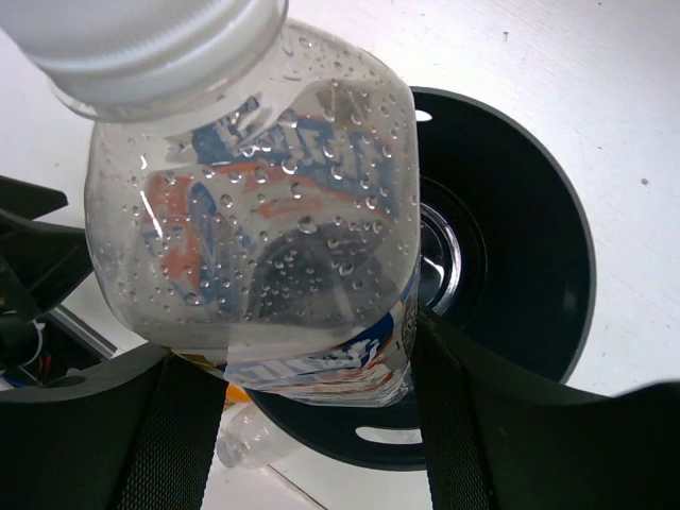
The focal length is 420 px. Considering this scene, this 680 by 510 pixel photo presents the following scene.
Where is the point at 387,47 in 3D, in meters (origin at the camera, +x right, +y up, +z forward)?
(0.050, 0.230, 0.444)

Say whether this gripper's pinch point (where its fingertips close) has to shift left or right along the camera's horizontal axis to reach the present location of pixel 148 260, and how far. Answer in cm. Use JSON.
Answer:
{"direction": "left", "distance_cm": 3.3}

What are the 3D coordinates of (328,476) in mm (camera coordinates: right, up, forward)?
(-13, -239, 460)

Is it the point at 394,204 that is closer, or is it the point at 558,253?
the point at 394,204

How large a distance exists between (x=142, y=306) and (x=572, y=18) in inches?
19.99

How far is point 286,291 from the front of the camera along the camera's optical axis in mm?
88

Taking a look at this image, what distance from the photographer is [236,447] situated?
0.470 metres

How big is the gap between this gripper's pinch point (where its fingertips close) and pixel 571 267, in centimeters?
13.6

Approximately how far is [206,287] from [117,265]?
0.065ft

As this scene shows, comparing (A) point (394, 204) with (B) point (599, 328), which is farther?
(B) point (599, 328)

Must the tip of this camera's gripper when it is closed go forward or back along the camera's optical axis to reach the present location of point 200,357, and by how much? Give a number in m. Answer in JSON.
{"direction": "back", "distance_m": 0.053}

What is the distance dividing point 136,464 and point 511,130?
202 mm

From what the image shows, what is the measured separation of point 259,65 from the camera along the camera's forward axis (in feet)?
0.266

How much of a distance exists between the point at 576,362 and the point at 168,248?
193 millimetres

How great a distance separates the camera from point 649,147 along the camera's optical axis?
416 mm

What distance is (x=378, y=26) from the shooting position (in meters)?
0.444

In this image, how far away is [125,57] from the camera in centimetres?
6.6

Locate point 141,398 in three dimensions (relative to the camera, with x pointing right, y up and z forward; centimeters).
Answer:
(-3.8, -2.7, 8.0)

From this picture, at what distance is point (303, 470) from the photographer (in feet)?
1.519

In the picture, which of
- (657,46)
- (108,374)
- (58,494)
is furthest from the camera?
(657,46)

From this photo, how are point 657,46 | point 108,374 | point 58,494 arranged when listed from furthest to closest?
point 657,46
point 108,374
point 58,494

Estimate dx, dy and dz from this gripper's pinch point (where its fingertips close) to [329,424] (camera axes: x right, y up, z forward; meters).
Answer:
(0.001, -0.073, 0.078)

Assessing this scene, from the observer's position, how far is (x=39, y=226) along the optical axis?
0.886 ft

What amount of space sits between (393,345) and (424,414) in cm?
2.6

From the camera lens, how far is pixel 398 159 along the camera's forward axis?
3.66 inches

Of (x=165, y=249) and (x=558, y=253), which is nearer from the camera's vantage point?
(x=165, y=249)

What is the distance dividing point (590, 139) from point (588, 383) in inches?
9.88
